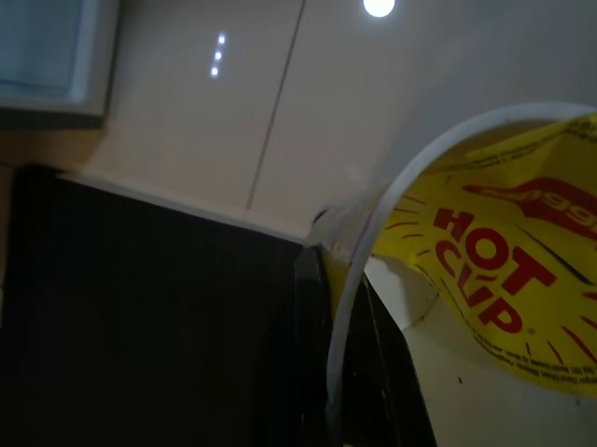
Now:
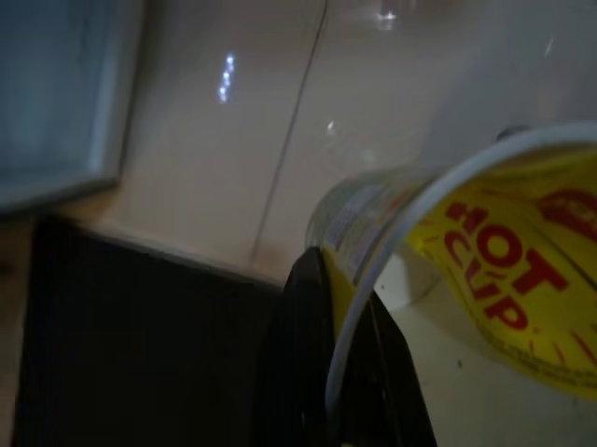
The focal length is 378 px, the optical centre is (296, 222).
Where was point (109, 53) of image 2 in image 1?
out of view
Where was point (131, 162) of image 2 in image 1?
[118, 103]
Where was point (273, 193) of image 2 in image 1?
[270, 133]
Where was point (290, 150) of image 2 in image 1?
[287, 87]
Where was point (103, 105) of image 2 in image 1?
[86, 27]
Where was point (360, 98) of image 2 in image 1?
[358, 32]
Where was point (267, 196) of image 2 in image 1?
[264, 137]
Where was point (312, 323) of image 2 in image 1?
on the gripper
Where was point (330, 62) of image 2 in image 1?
out of view
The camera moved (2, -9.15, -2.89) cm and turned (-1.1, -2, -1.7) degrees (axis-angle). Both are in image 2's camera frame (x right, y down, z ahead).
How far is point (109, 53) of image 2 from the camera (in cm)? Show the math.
In image 1: out of view, so can't triangulate
Depth ≈ 42.6 cm
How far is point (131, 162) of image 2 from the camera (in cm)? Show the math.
In image 1: (118, 103)
Lens distortion: small
Corrected for the turn = (118, 103) rotated by (1.1, 2, 1.7) degrees = (136, 92)
Disparity in y = 92 − 162 = -70 px
Pixels from centre = 92 − 222 = -130 px
Depth = (focal length × move down − pixels from centre × move ahead) / disparity = (378 × (-9.15) − (-130) × (-2.89)) / (-70) = (-3458.7 − 375.7) / (-70) = -3834.4 / (-70) = 54.8 cm
